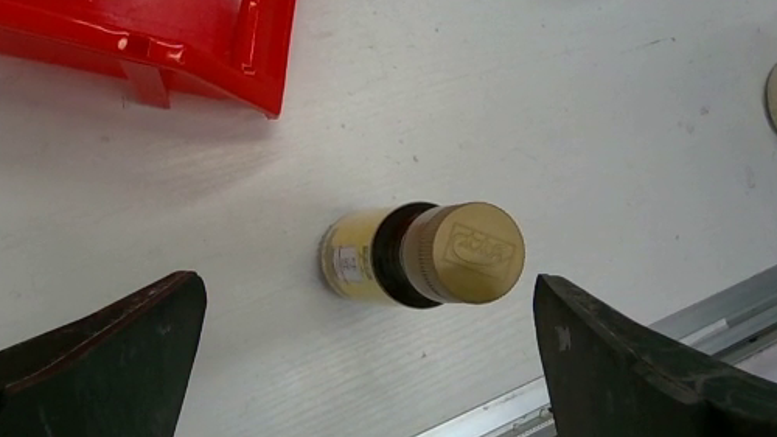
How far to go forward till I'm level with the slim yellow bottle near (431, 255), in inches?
0.6 in
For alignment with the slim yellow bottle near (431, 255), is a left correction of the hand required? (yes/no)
No
